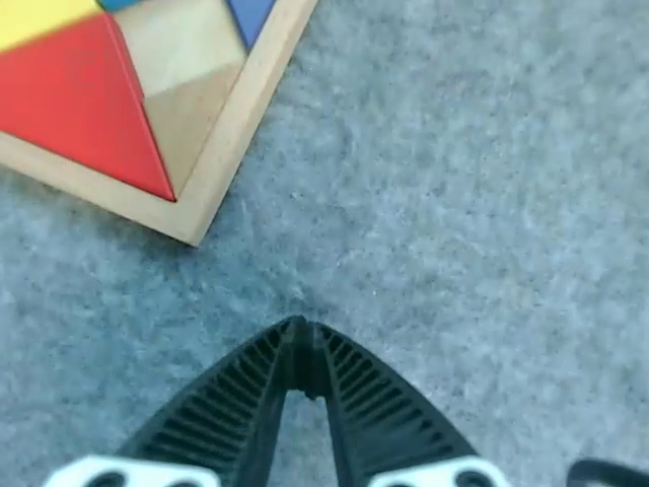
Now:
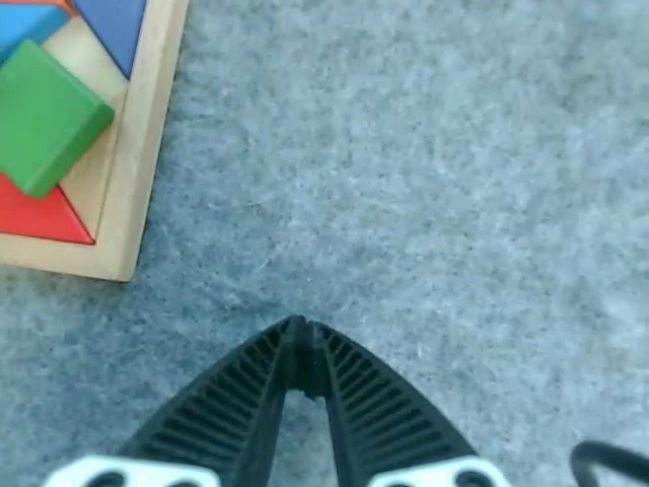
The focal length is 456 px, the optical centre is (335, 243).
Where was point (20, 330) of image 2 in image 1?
[71, 265]
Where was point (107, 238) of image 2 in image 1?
[189, 200]
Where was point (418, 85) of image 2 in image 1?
[524, 136]
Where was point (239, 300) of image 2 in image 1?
[302, 295]
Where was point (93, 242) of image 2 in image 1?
[174, 200]
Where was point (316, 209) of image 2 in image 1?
[398, 227]
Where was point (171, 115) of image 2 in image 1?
[277, 96]
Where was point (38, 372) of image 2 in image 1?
[78, 312]
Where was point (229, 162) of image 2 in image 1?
[323, 158]
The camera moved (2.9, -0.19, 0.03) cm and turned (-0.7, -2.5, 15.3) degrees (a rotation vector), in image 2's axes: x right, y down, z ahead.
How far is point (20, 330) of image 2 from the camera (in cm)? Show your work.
Match in image 1: (71, 265)
Lens distortion: small
Corrected for the turn = (71, 265) rotated by (0.7, 2.5, -15.3) degrees = (111, 324)
Shift in x = 111 - 20 = 91 px
Pixels from centre = 111 - 335 = -224 px
Depth = (focal length · move right - pixels from centre · move ahead) / shift = (456 · 2.9 - (-224) · 0.03) / 91 = (1322.4 - (-6.72)) / 91 = 1329.12 / 91 = 14.6 cm
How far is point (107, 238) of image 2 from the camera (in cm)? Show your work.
Match in image 1: (189, 200)
Lens distortion: small
Corrected for the turn = (189, 200) rotated by (0.7, 2.5, -15.3) degrees = (204, 232)
Shift in x = 204 - 107 = 97 px
Pixels from centre = 204 - 335 = -131 px
Depth = (focal length · move right - pixels from centre · move ahead) / shift = (456 · 2.9 - (-131) · 0.03) / 97 = (1322.4 - (-3.93)) / 97 = 1326.33 / 97 = 13.7 cm
